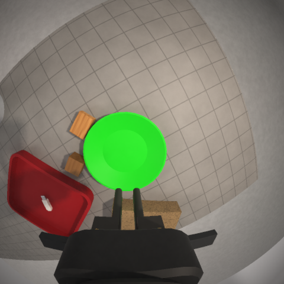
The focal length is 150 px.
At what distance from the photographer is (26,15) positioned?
703mm

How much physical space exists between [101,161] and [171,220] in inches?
7.81

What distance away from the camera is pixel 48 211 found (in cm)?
30.8

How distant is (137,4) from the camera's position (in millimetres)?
212

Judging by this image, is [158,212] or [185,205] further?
[185,205]

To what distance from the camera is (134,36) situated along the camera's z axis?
9.14 inches

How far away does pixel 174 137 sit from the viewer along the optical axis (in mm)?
287

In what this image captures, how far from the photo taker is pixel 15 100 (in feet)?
0.773

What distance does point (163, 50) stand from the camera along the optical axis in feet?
0.799

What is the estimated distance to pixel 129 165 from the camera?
0.951 feet

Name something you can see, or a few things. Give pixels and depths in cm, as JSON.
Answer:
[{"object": "USB stick", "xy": [47, 203], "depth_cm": 29.0}, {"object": "tray", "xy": [58, 195], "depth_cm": 29.7}, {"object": "block", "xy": [82, 124], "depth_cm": 24.6}, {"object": "plate", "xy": [125, 151], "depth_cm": 28.2}, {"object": "cube", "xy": [75, 164], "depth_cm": 25.2}]

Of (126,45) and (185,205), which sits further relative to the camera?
(185,205)

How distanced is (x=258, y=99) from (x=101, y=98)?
152.8 centimetres

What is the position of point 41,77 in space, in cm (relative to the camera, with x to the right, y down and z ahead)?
(-20.5, -13.5, 23.3)

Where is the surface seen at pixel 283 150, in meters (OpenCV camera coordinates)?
(1.837, 0.108, 1.285)

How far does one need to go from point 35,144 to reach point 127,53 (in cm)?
27.3

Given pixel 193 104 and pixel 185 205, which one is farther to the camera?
pixel 185 205

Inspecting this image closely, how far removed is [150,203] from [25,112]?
1.133 feet
